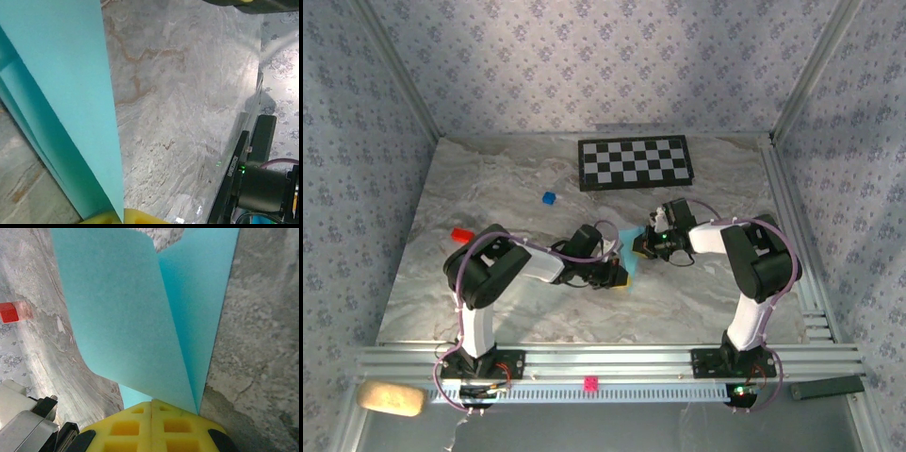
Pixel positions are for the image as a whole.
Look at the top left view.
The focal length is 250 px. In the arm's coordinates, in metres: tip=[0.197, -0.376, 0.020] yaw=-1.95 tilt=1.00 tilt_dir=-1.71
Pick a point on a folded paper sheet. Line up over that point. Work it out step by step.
Folded paper sheet: pixel (58, 73)
Spot straight below the gripper: (105, 216)
Error right in the picture ≈ -0.027 m
Error up in the picture ≈ 0.056 m
Picture right, in the arm's axes = (cos(yaw), sin(yaw)) = (cos(-1.95), sin(-1.95)) = (-0.370, -0.929)
Picture up, in the arm's axes = (-sin(yaw), cos(yaw)) = (0.929, -0.370)
Move = error right × picture right + error up × picture up = -0.027 × (-0.370, -0.929) + 0.056 × (0.929, -0.370) = (0.062, 0.004) m
Goal = tip + move = (0.197, -0.376) + (0.062, 0.004) = (0.259, -0.372) m
Length of the move = √(0.062² + 0.004²) = 0.062 m
Lined up already (within 0.02 m)? 0.062 ≥ 0.02, so no
